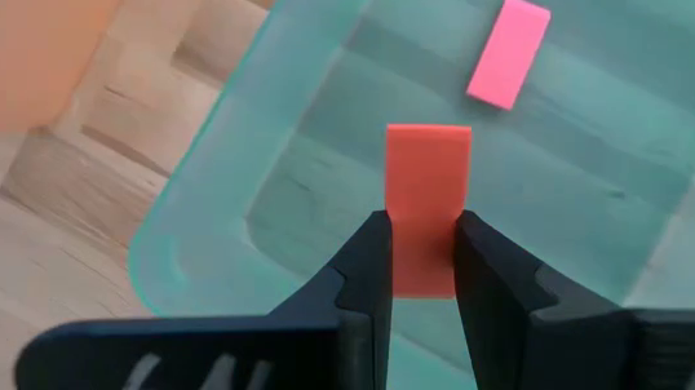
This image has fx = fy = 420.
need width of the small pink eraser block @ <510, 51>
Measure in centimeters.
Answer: ~2.2 centimeters
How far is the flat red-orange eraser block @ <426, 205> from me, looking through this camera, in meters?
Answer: ~0.101 meters
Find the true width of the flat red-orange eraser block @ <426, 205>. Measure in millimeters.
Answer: ~18 millimeters
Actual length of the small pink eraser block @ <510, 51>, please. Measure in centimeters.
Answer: ~4.9 centimeters
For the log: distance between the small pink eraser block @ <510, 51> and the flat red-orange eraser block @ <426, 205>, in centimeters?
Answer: ~11.0 centimeters
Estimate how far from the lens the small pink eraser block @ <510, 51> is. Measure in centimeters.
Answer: ~18.3 centimeters
